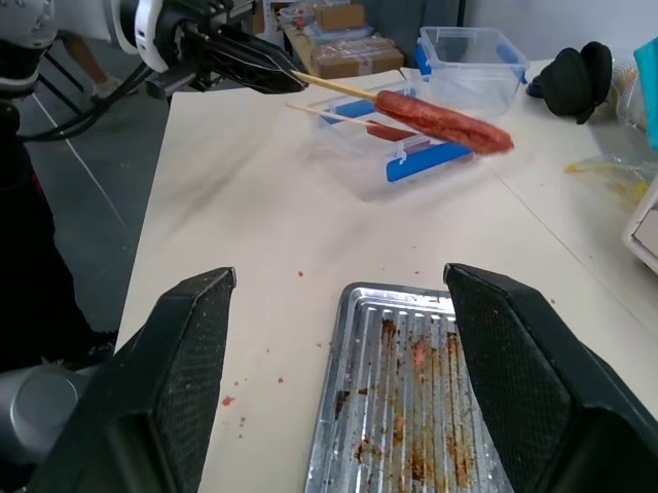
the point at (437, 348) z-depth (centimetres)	29.4
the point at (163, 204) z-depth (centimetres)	43.9
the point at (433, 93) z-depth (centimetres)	59.8
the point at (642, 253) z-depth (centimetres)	32.3
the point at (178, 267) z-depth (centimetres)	37.0
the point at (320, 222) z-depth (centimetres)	40.6
